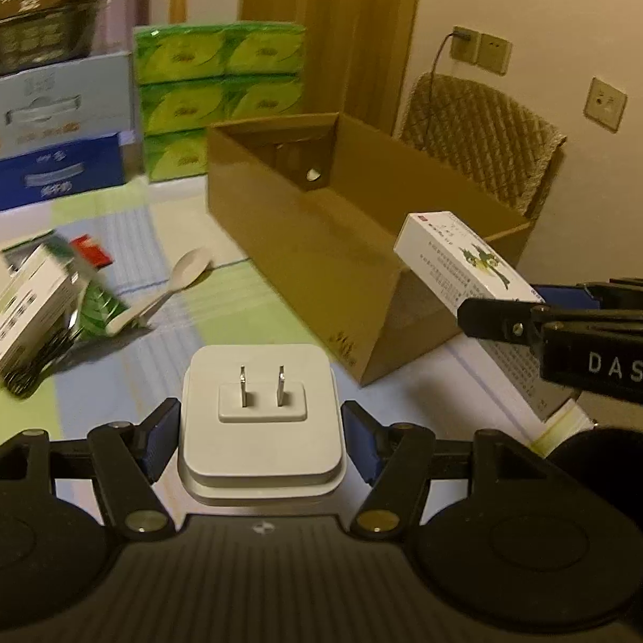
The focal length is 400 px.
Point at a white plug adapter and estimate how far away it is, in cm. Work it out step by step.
Pixel: (261, 436)
Endpoints: (181, 425), (341, 423)
Span in the image = sqrt((341 - 181)^2 + (425 - 423)^2) = 160 px
Actual span ≈ 5.5 cm
Distance from the camera = focal length * actual span / span in the image = 400 * 5.5 / 160 = 13.8 cm
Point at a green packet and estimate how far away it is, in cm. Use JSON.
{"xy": [170, 52], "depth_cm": 47.0}
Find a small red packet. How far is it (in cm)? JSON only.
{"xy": [84, 244], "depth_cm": 43.7}
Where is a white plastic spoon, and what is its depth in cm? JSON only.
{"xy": [196, 260], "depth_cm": 44.2}
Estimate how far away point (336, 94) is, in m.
0.871
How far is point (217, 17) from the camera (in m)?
0.724
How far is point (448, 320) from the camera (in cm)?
34.7
